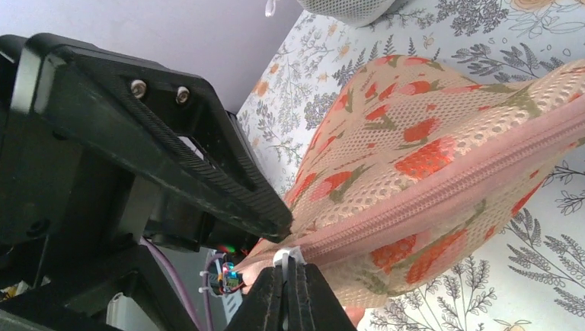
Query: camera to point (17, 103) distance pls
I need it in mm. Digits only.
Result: 91
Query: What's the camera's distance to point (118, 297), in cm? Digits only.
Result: 14.8
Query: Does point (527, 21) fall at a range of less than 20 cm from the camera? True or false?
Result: False.
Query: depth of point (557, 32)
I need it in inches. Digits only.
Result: 9.5
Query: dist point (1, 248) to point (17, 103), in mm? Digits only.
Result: 63
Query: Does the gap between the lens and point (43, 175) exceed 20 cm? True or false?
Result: False.
